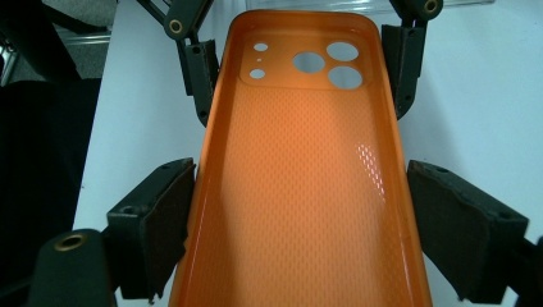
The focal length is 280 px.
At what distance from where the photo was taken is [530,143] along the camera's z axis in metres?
0.211

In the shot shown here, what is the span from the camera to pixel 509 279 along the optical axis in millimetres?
61

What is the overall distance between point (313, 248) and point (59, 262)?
0.063m

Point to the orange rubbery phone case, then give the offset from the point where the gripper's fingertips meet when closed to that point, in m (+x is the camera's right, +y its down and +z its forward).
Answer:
(301, 186), offset (0.002, 0.005, -0.017)

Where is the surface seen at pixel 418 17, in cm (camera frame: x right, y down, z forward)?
(6.1, -5.7, 11.5)

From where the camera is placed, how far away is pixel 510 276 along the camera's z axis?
6.1cm

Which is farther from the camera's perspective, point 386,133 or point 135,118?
point 135,118

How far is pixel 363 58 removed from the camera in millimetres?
129

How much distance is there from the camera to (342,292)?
3.13 inches

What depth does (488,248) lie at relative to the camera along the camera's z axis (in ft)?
0.193

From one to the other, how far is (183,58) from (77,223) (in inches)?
5.96

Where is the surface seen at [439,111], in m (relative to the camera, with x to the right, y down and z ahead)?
(0.136, -0.034, 0.223)

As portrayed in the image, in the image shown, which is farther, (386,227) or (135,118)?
(135,118)

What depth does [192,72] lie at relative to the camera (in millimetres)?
117

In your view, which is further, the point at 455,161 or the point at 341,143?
the point at 455,161

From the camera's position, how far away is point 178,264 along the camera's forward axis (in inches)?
3.18

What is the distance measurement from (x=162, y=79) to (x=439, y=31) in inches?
10.19

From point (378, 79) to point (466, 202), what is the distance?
0.213 ft
